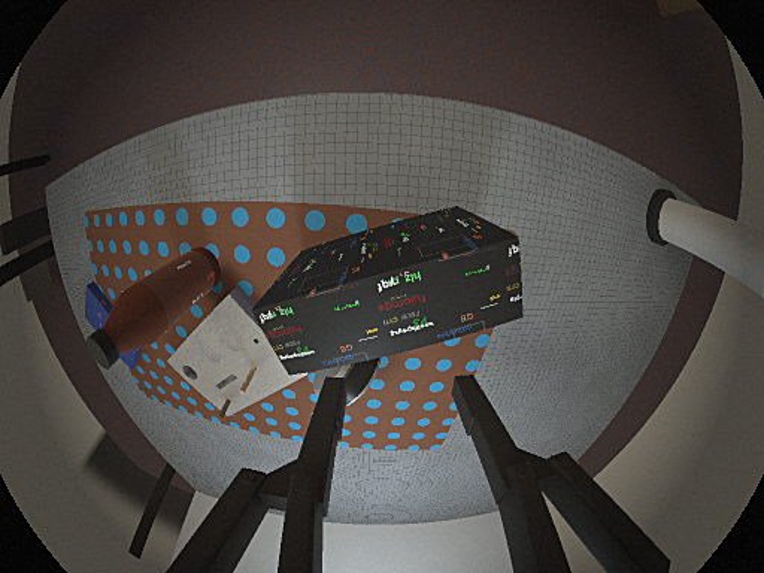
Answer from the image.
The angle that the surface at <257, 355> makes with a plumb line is 90 degrees.
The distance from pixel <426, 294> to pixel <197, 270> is 9.2 inches.
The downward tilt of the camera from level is 65 degrees.
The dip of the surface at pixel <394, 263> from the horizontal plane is 89 degrees.
